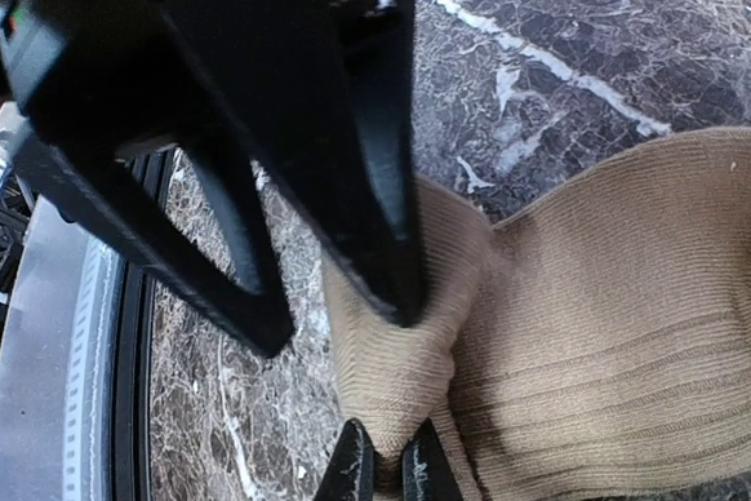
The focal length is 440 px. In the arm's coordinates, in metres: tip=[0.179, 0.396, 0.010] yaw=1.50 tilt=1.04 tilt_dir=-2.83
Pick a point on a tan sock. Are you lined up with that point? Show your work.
Tan sock: at (609, 346)
Spot straight below the gripper: (420, 437)
Gap right in the picture ≈ 0.050 m
Gap up in the picture ≈ 0.016 m
Picture right, in the arm's axes = (cos(yaw), sin(yaw)) = (cos(1.50), sin(1.50)) = (0.071, 0.997)
Picture up, in the arm's axes = (-sin(yaw), cos(yaw)) = (-0.997, 0.071)
Move = gap right * picture right + gap up * picture up = 0.050 * (0.071, 0.997) + 0.016 * (-0.997, 0.071) = (-0.012, 0.051) m
Target = tip + move = (0.179, 0.396) + (-0.012, 0.051) = (0.167, 0.447) m
Length of the move = sqrt((-0.012)^2 + 0.051^2) = 0.052 m
Lined up (within 0.02 m)? 0.052 >= 0.02, so no
